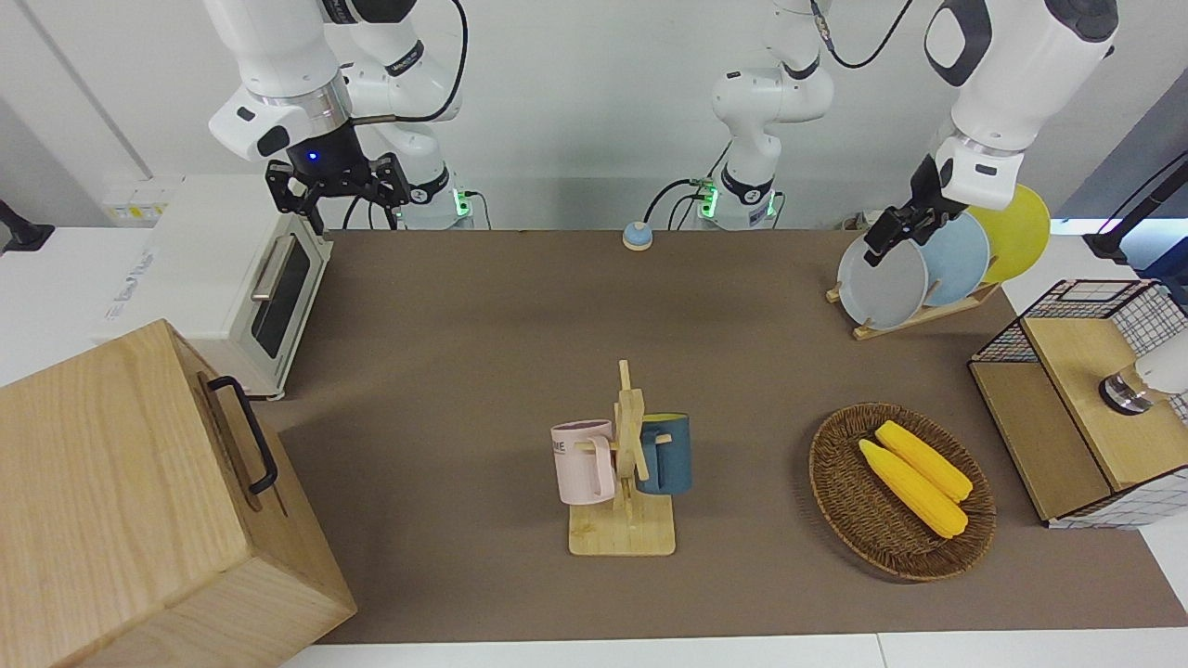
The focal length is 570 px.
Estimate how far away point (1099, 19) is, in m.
0.504
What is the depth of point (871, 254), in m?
0.772
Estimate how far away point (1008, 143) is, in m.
0.593
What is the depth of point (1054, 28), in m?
0.511
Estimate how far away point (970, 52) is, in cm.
58.1
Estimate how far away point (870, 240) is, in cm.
74.2
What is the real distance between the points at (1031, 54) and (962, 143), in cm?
10.2
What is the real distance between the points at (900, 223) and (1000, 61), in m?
0.194
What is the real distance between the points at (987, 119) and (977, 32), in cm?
8.6
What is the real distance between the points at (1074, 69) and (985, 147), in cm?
9.6
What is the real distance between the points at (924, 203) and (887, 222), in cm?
4.4
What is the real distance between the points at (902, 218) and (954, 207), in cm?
5.7
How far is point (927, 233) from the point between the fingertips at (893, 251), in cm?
5.0
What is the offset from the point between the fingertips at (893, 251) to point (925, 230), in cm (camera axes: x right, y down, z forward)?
4.0, -2.8, -1.0
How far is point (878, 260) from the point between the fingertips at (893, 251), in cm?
5.3
